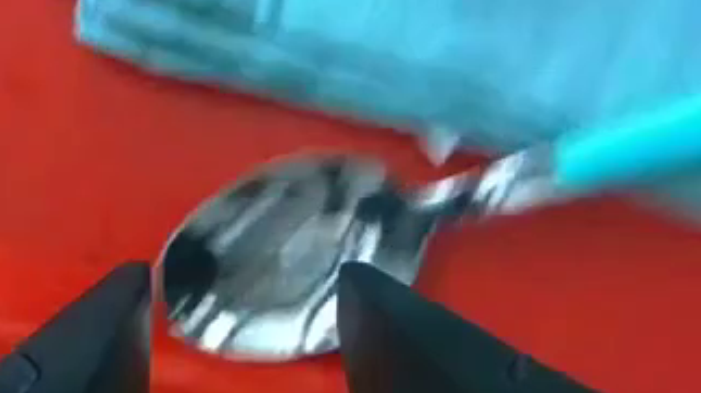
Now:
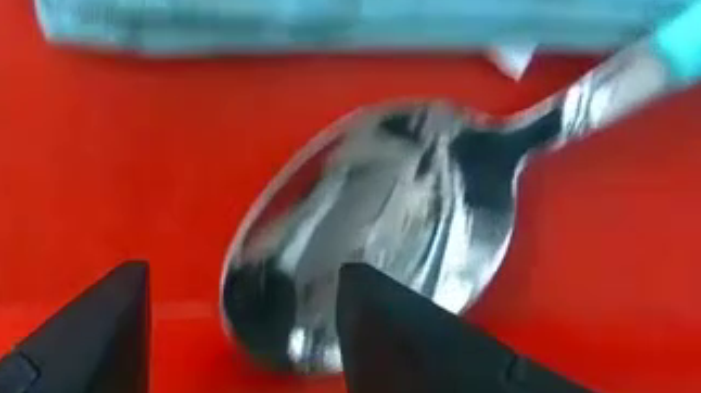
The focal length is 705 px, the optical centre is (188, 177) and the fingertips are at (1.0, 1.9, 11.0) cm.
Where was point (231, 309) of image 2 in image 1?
[166, 280]
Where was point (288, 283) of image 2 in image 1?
[214, 261]
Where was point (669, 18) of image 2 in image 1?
[571, 137]
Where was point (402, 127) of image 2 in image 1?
[334, 171]
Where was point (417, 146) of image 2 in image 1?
[342, 189]
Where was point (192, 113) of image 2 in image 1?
[174, 124]
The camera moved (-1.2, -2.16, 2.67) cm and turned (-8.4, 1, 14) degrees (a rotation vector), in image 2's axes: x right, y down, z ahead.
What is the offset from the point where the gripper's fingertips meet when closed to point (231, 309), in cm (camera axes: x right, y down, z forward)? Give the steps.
In image 1: (166, 280)
Lens distortion: small
With the camera's turn undone = (166, 280) rotated by (8.4, -1, -14) degrees = (167, 181)
Shift in y = 181 − 309 = -128 px
Pixels from centre = 181 − 177 = 4 px
Depth = (focal length × move down − pixels from centre × move ahead) ÷ shift = (705 × (-2.16) − 4 × 2.67) ÷ (-128) = (-1522.8 − 10.68) ÷ (-128) = -1533.48 ÷ (-128) = 12.0 cm
Right of the camera = (x − centre x) × depth ÷ focal length = (231 − 188) × 12.0 ÷ 705 = 0.7 cm
Down from the camera = (y − centre y) × depth ÷ focal length = (309 − 177) × 12.0 ÷ 705 = 2.2 cm
Offset = (right, down, depth) − fingertips = (0.7, 2.2, 12.0) − (1.0, 1.9, 11.0) = (-0.3, 0.3, 1.0) cm
Is that point where the fingertips would close? maybe
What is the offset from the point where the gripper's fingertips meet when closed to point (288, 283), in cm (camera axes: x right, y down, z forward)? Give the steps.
In image 1: (214, 261)
Lens distortion: small
With the camera's turn undone = (214, 261) rotated by (8.4, -1, -14) degrees = (209, 151)
Shift in y = 151 − 283 = -132 px
Pixels from centre = 151 − 177 = -26 px
Depth = (focal length × move down − pixels from centre × move ahead) ÷ shift = (705 × (-2.16) − (-26) × 2.67) ÷ (-132) = (-1522.8 − (-69.42)) ÷ (-132) = -1453.38 ÷ (-132) = 11.0 cm
Right of the camera = (x − centre x) × depth ÷ focal length = (288 − 188) × 11.0 ÷ 705 = 1.6 cm
Down from the camera = (y − centre y) × depth ÷ focal length = (283 − 177) × 11.0 ÷ 705 = 1.7 cm
Offset = (right, down, depth) − fingertips = (1.6, 1.7, 11.0) − (1.0, 1.9, 11.0) = (0.6, -0.2, 0.0) cm
Is that point where the fingertips would close? yes
